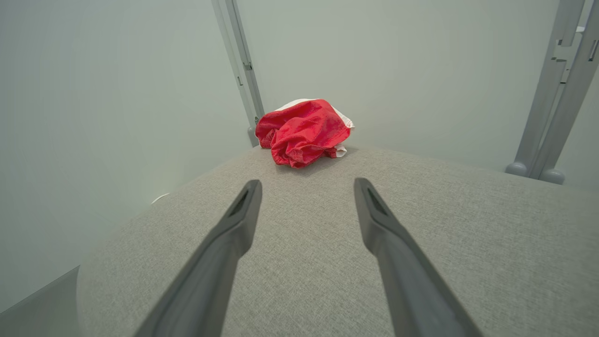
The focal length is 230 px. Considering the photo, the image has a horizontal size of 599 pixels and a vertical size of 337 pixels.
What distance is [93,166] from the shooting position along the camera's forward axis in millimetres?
697

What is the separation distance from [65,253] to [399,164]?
98.8 cm

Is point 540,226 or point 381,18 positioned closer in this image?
point 540,226

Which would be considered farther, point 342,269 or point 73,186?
point 73,186

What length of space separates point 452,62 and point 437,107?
0.373ft

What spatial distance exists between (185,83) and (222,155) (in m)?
0.315

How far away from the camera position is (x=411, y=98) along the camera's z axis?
63.1cm

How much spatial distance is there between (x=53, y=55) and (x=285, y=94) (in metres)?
0.710

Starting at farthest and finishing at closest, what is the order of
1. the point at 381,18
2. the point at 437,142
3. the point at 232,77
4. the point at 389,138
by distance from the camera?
the point at 232,77 → the point at 389,138 → the point at 437,142 → the point at 381,18

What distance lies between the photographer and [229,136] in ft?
3.259

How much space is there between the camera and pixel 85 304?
0.920 feet

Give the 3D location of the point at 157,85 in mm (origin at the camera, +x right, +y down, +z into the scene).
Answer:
(-478, -278, 770)

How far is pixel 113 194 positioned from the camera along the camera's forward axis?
74.8cm

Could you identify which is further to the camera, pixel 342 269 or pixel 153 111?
pixel 153 111

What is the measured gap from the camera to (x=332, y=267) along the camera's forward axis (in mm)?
232

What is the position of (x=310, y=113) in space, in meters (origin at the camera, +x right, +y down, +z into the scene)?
(0.020, -0.099, 0.421)

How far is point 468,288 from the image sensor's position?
187mm

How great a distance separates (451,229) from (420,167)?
137 mm

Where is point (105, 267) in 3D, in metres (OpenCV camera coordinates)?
(-0.278, 0.142, 0.319)

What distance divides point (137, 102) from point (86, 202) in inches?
13.98

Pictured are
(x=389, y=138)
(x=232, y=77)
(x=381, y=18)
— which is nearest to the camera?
(x=381, y=18)

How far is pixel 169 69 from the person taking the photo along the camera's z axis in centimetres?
78.4

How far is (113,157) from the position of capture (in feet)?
2.392
